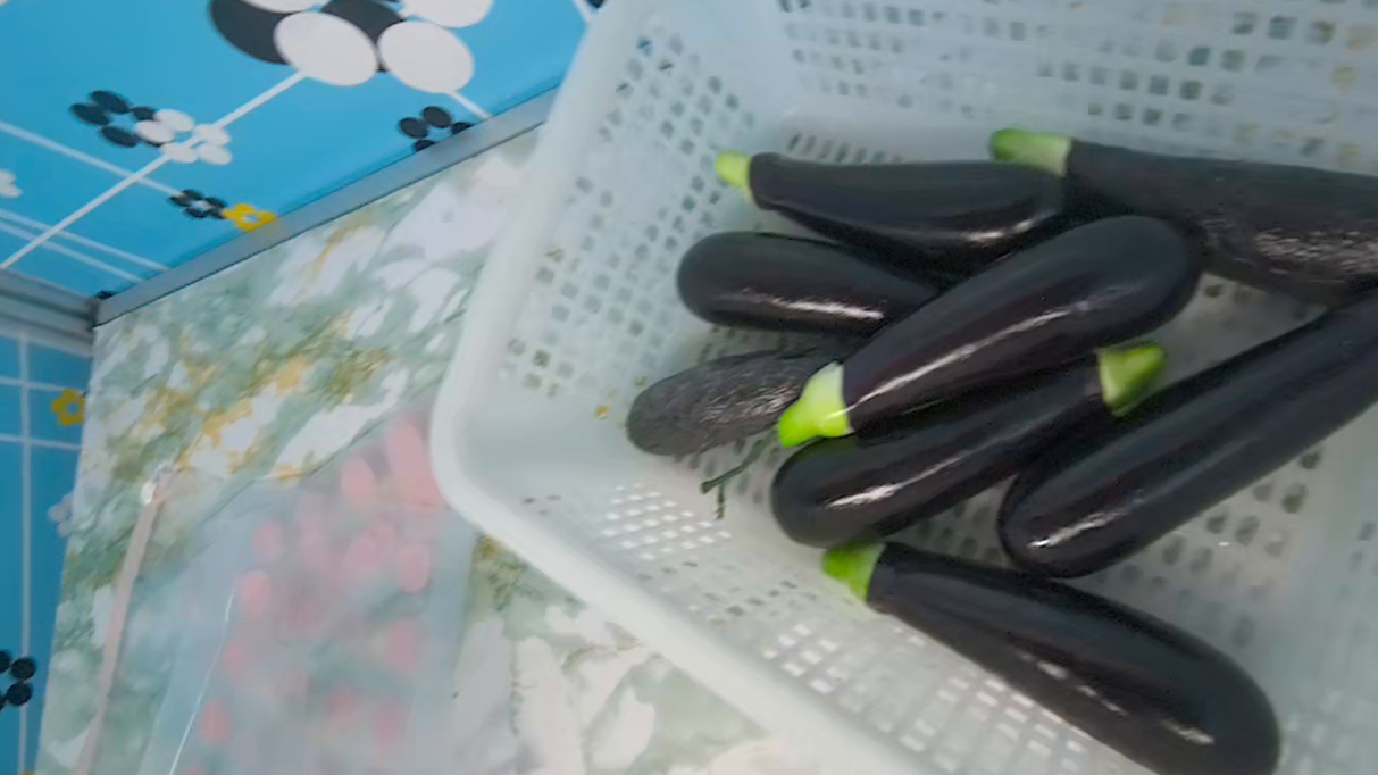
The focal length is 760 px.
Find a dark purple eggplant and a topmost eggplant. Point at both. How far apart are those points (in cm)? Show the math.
Dark purple eggplant: pixel (1097, 285), depth ~ 27.0 cm
Topmost eggplant: pixel (1310, 234), depth ~ 25.2 cm
Gap across the image ~ 6.3 cm
Depth gap = 27.0 - 25.2 = 1.8 cm
Distance = sqrt(gap across the image**2 + depth gap**2) = sqrt(6.3**2 + 1.8**2) = 6.6 cm
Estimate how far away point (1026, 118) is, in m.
0.336
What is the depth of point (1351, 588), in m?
0.250
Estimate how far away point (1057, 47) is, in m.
0.302
